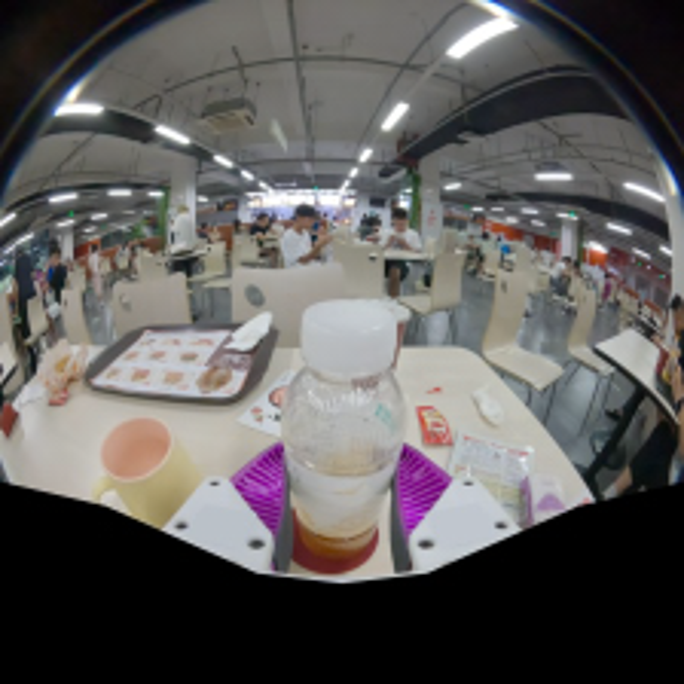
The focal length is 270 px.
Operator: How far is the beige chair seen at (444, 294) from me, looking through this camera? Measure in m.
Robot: 1.826
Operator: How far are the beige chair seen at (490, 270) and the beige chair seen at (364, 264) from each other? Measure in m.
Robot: 3.779
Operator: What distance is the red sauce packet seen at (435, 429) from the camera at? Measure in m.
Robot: 0.336
